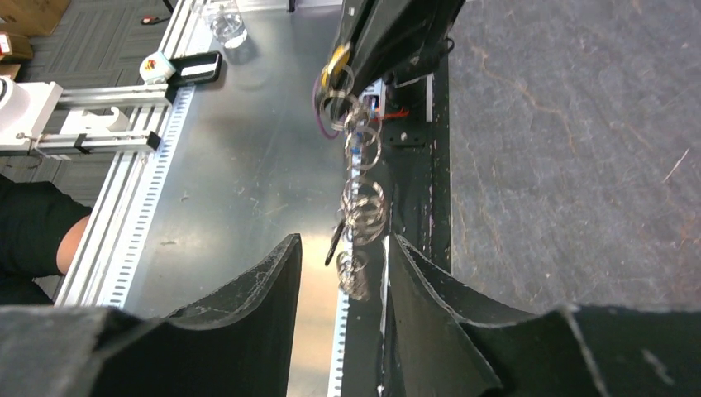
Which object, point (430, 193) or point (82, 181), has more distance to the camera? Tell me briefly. point (82, 181)
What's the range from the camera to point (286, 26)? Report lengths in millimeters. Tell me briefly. It's 749 mm away.
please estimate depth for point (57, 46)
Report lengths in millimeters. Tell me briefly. Its depth is about 2184 mm.
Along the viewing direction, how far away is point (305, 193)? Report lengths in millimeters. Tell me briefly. Point (305, 193) sits about 579 mm away.
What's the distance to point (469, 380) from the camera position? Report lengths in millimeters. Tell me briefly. About 58 mm from the camera.
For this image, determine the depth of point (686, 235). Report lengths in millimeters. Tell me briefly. Roughly 465 mm from the viewpoint.
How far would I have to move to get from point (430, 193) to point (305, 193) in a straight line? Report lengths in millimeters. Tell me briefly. That's roughly 198 mm.
